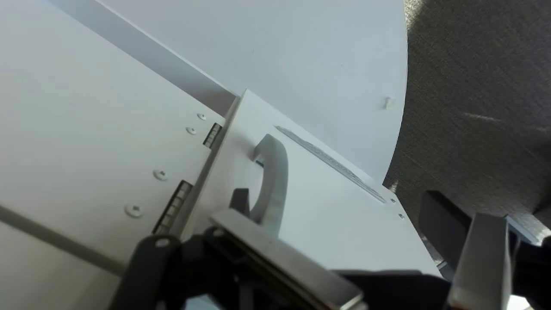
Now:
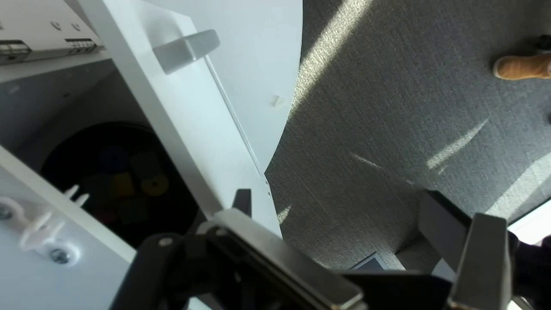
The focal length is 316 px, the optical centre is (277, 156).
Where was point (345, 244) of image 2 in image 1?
[468, 212]
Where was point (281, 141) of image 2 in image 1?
hidden
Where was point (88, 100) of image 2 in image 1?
hidden
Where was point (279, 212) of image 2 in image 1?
[386, 190]
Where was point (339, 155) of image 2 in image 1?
[446, 117]
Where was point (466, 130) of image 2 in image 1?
out of view
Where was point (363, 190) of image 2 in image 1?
[482, 150]
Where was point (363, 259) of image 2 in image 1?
hidden
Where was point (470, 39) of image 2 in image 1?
out of view
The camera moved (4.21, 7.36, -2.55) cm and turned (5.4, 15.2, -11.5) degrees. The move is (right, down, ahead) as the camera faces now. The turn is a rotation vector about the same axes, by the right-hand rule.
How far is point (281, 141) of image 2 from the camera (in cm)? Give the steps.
Same point in image 1: hidden, so can't triangulate
Estimated depth ≈ 131.6 cm
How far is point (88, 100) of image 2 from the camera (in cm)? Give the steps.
Same point in image 1: hidden, so can't triangulate
Estimated depth ≈ 36.9 cm
